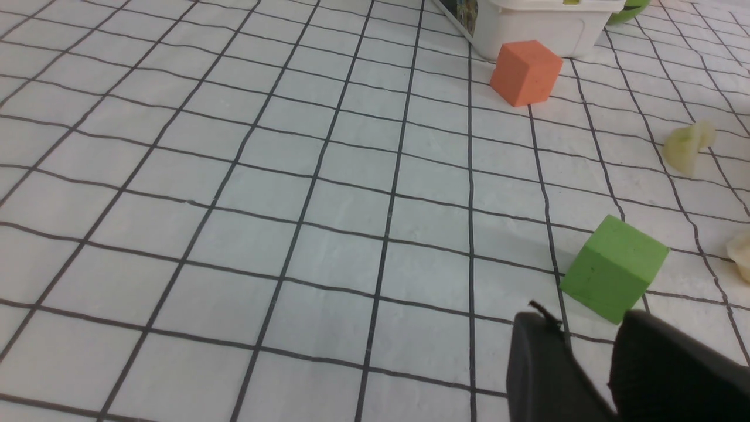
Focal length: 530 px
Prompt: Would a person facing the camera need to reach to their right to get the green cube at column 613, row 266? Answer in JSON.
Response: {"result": "no"}

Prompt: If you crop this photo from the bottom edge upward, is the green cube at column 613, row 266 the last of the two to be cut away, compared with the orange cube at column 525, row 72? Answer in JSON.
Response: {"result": "no"}

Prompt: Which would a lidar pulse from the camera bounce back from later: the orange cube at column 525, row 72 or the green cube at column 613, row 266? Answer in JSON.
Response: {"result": "the orange cube"}

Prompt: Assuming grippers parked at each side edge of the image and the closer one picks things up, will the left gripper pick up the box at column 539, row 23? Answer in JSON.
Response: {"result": "no"}

